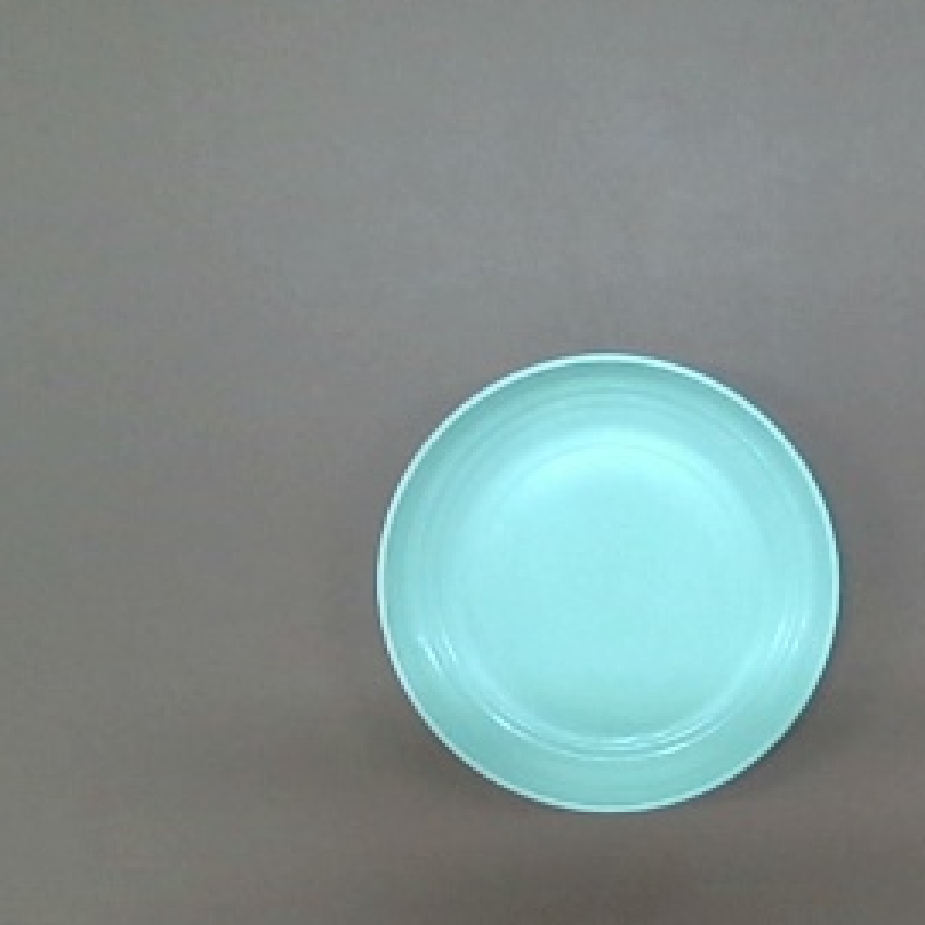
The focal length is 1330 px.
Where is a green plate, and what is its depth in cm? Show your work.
Pixel: (604, 580)
Edge pixels: (445, 421), (772, 748)
Apparent size = √((772 − 445)² + (748 − 421)²) = 462 px
Real size ≈ 19.8 cm
Depth = focal length × real size ÷ apparent size = 1330 × 19.8 ÷ 462 = 57.0 cm
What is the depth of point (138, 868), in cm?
61.3
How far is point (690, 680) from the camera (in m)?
0.590
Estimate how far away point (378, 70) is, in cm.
55.7
